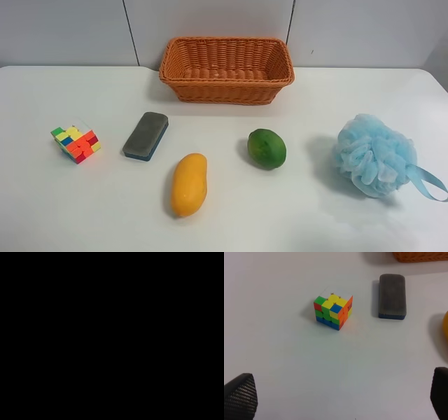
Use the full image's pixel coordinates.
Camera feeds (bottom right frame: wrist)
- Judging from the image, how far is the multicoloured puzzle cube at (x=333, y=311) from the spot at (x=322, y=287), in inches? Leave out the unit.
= 4.4
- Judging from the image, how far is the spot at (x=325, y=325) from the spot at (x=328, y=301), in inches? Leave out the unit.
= 1.8
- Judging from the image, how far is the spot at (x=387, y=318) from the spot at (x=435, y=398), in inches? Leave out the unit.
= 9.5
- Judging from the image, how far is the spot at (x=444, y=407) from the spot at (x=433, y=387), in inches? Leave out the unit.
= 0.5
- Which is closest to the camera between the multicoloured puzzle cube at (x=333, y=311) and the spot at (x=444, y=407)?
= spot at (x=444, y=407)
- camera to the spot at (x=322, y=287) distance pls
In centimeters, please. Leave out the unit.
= 40.6
